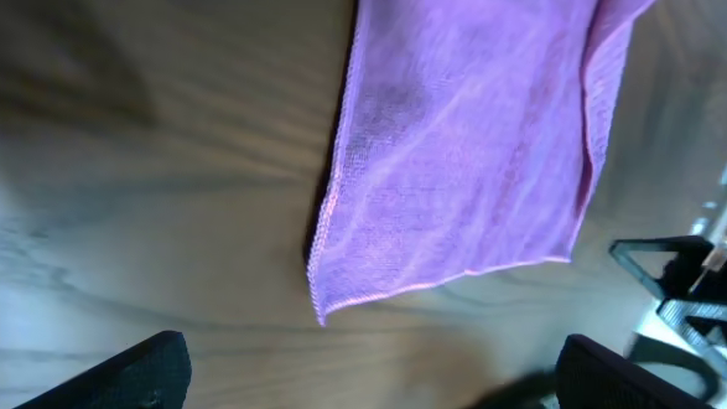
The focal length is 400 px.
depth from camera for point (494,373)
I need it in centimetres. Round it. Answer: 41
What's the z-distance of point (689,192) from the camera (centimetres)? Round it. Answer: 65
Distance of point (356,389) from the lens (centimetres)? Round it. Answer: 26
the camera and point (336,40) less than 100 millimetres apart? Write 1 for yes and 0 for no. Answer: 0
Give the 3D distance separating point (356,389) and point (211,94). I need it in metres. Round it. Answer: 0.21
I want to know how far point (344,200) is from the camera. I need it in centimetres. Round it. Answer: 19
